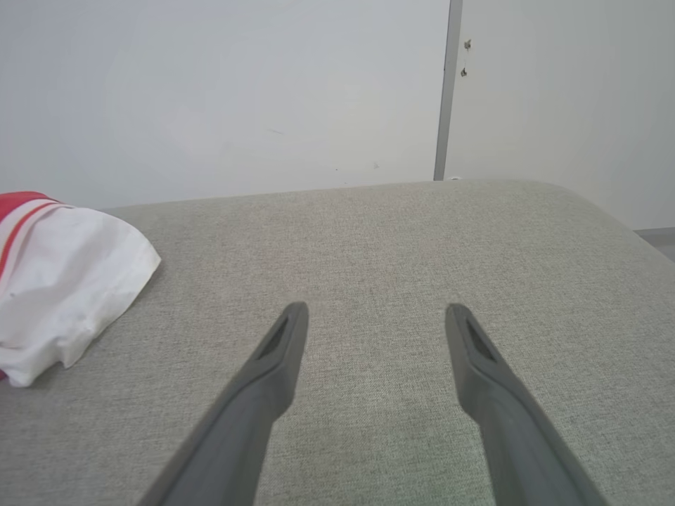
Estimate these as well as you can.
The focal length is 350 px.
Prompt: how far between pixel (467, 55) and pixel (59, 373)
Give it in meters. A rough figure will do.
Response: 0.62 meters

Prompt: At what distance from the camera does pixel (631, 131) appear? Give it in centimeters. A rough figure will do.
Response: 64 centimeters

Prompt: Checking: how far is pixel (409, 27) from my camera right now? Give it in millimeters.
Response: 466 millimeters

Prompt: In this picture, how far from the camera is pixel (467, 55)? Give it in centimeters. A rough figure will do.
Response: 54 centimeters

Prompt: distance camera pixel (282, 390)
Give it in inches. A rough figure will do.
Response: 3 inches

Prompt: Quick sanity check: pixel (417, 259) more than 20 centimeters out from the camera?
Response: Yes

